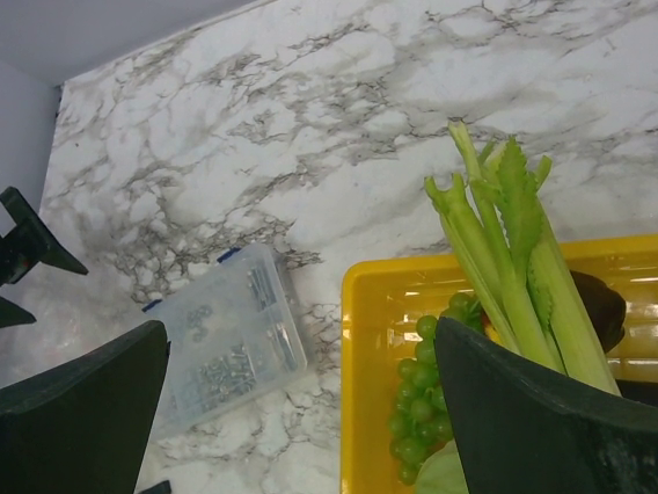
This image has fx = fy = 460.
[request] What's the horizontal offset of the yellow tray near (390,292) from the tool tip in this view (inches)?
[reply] 2.7 inches right, roughly.
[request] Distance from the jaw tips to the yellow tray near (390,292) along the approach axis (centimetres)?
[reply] That'd be 14.9 centimetres.
